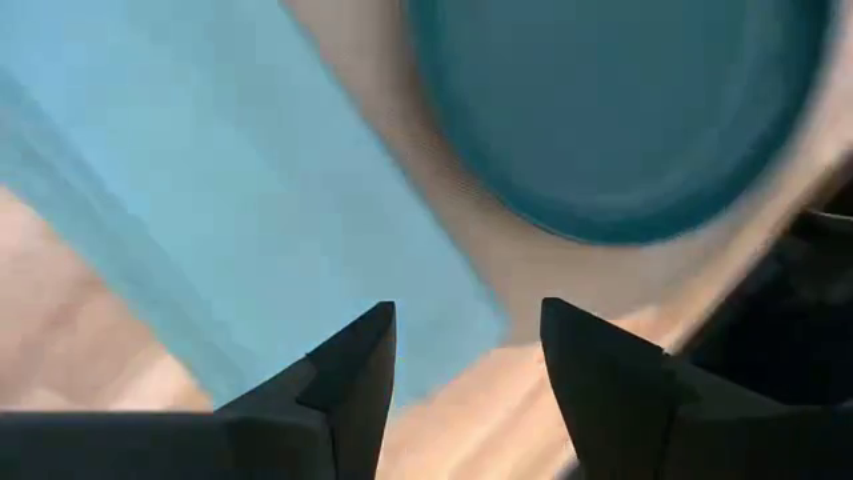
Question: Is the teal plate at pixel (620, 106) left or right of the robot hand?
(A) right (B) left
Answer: (A) right

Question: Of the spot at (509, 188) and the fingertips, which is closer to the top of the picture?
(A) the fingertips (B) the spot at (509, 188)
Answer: (B) the spot at (509, 188)

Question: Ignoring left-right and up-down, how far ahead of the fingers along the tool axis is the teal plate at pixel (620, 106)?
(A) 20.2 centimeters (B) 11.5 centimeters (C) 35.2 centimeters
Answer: (B) 11.5 centimeters

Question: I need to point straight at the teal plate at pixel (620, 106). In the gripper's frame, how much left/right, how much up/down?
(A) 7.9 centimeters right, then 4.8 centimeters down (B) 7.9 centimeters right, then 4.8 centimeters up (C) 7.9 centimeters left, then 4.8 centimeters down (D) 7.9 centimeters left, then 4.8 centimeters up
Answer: (B) 7.9 centimeters right, then 4.8 centimeters up

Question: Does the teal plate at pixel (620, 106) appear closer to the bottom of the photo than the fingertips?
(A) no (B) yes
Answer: (A) no

